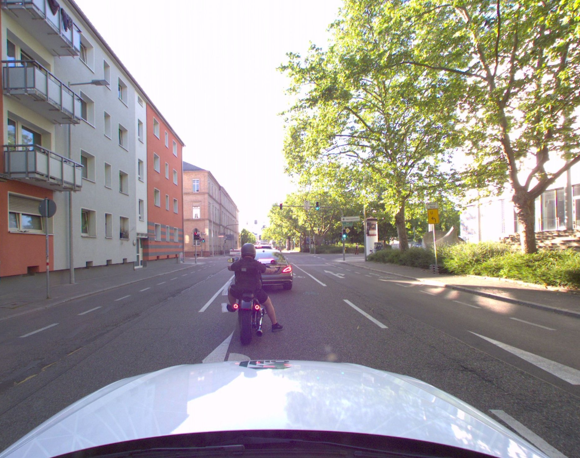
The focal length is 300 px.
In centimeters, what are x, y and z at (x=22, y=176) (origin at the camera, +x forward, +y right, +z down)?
(925, -882, -173)

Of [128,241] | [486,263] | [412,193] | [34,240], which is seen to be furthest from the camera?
[412,193]

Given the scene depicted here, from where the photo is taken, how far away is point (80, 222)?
1321 centimetres

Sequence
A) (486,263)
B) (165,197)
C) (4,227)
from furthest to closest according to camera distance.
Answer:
(165,197) > (486,263) > (4,227)

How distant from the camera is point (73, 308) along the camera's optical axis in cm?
779

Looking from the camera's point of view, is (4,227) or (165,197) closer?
(4,227)

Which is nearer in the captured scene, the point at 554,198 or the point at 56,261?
the point at 56,261

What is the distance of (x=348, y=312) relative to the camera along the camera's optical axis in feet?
23.1

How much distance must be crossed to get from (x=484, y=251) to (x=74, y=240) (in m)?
18.0

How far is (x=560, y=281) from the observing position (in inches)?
395

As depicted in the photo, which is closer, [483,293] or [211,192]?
[483,293]

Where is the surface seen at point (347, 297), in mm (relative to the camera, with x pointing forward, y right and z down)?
(9114, 1649, 1999)

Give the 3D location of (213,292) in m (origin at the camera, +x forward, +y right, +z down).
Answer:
(9.92, -2.61, 2.13)

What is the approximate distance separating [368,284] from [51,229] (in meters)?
12.8

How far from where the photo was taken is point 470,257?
1389 cm

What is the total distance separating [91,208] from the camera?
14.2 meters

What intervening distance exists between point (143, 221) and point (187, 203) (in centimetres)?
2794

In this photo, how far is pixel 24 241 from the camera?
32.5ft

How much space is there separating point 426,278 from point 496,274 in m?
2.42

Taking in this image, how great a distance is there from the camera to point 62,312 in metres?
7.19

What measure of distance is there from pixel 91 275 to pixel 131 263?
4507mm

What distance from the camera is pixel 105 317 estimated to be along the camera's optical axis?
21.7ft

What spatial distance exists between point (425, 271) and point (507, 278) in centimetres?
501
